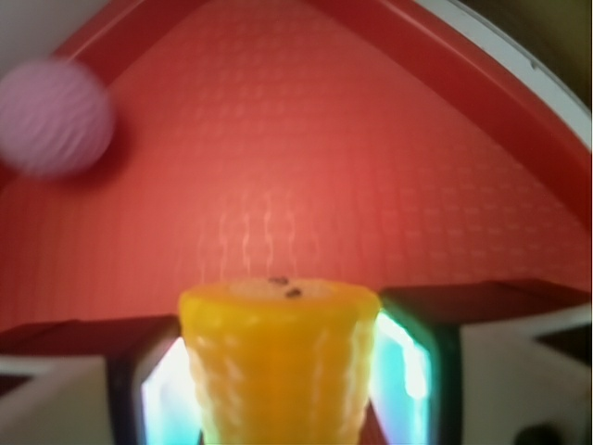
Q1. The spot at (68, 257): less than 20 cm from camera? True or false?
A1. true

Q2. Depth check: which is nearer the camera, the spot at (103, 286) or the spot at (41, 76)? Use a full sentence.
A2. In this photo, of the spot at (103, 286) and the spot at (41, 76), the one closer to the camera is the spot at (41, 76).

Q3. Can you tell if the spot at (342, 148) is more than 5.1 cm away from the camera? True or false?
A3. true

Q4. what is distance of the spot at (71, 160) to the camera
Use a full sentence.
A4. In camera coordinates, the spot at (71, 160) has a depth of 10.2 cm.

